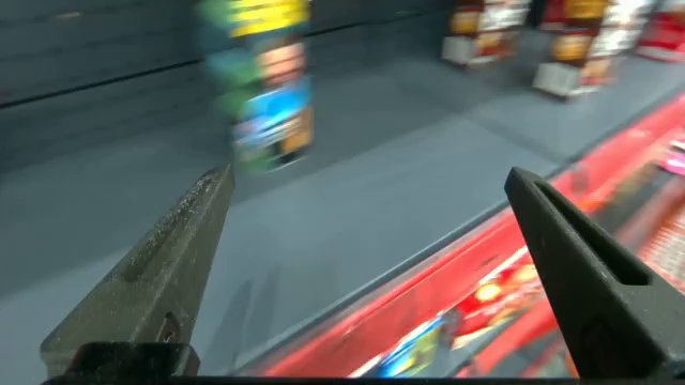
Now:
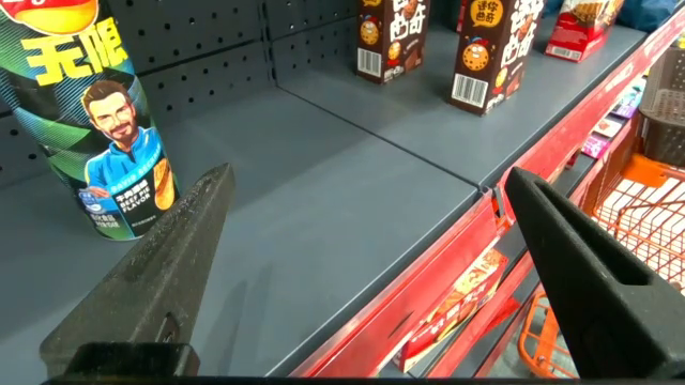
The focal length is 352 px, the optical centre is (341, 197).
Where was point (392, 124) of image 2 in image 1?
[480, 105]
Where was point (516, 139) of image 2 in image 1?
[600, 126]
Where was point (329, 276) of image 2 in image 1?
[431, 213]
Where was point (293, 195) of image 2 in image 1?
[395, 151]
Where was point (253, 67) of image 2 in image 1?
[352, 48]
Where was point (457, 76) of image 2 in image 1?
[545, 66]
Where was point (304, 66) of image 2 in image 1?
[395, 52]
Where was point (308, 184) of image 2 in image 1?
[407, 145]
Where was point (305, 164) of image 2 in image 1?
[403, 129]
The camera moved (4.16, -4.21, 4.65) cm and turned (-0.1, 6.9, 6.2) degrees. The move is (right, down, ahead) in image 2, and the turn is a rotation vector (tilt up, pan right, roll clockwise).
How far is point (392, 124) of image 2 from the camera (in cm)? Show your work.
In image 1: (480, 105)
Lens distortion: small
With the camera's turn undone = (480, 105) rotated by (0.1, -6.9, -6.2) degrees = (423, 96)
Shift in x = 423 − 392 = 31 px
Pixels from centre = 423 − 341 = 82 px
Depth = (focal length × move right − pixels from centre × move ahead) / shift = (352 × 4.16 − 82 × 4.65) / 31 = (1464.32 − 381.3) / 31 = 1083.02 / 31 = 34.9 cm
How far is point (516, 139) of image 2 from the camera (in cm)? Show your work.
In image 1: (600, 126)
Lens distortion: small
With the camera's turn undone = (600, 126) rotated by (0.1, -6.9, -6.2) degrees = (532, 107)
Shift in y = 107 − 139 = -32 px
Pixels from centre = 107 − 197 = -90 px
Depth = (focal length × move down − pixels from centre × move ahead) / shift = (352 × (-4.21) − (-90) × 4.65) / (-32) = (-1481.92 − (-418.5)) / (-32) = -1063.42 / (-32) = 33.2 cm
